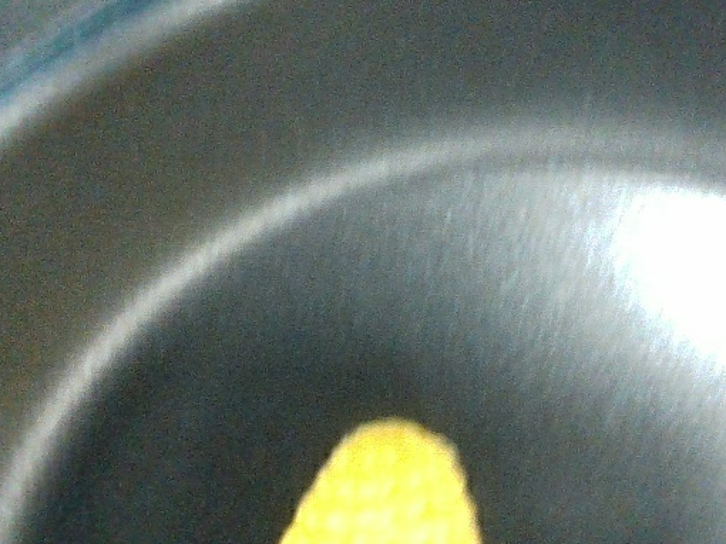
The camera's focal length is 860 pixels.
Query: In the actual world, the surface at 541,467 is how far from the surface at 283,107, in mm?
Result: 67mm
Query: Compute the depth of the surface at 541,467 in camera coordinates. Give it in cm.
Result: 13.2cm
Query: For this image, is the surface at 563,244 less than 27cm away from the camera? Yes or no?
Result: Yes
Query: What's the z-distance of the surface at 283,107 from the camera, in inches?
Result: 4.7in
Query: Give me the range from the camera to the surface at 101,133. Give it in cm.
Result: 11.0cm
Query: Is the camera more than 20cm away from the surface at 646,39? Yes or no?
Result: No
